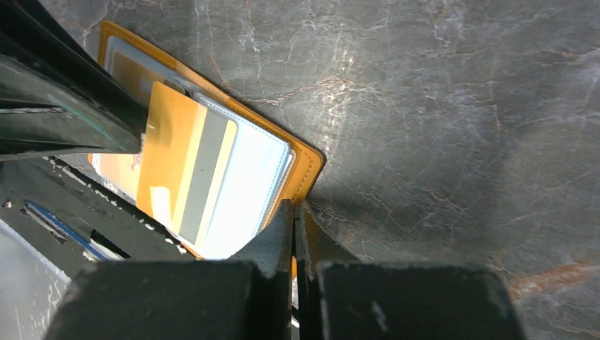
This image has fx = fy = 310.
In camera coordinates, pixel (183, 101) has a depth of 0.160 m.
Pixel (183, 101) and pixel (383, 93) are 0.101 m apart.
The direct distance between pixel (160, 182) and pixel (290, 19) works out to 0.119 m.
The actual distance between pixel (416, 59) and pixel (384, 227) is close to 0.071 m.
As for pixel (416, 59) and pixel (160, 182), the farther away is pixel (160, 182).
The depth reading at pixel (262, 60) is 0.145 m.
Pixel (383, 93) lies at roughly 0.123 m from the camera.
